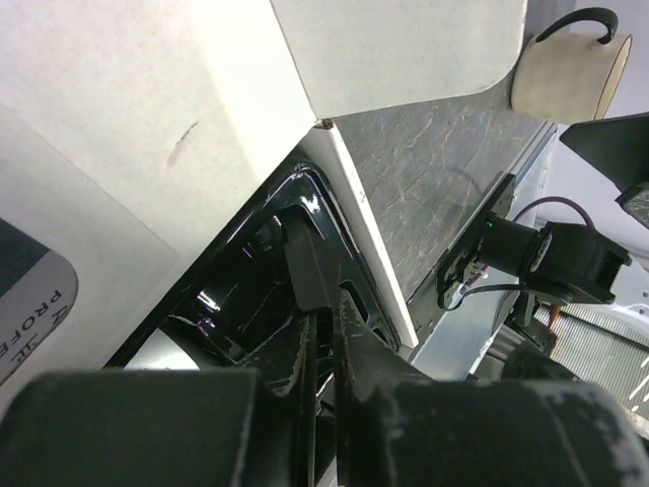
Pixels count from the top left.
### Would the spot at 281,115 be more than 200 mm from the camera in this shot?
no

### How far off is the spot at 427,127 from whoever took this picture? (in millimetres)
roughly 306 mm

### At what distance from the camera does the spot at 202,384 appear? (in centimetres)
roughly 3.3 cm

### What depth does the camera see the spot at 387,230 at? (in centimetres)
roughly 32.0 cm

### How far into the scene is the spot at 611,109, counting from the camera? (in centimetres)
roughly 59.9 cm

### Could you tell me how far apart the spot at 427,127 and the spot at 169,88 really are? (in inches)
roughly 10.2 in

